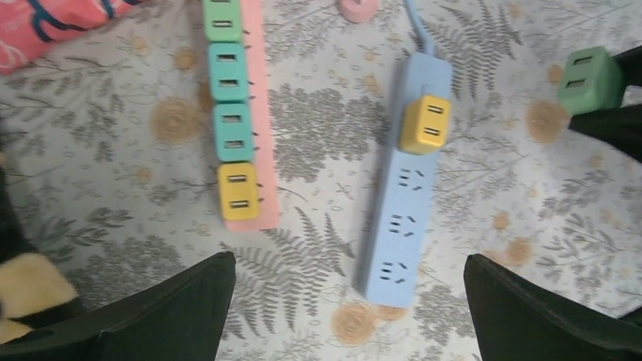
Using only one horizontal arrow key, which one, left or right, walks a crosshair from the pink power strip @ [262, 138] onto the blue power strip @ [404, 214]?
right
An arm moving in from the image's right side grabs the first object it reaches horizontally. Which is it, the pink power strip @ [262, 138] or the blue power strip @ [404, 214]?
the blue power strip
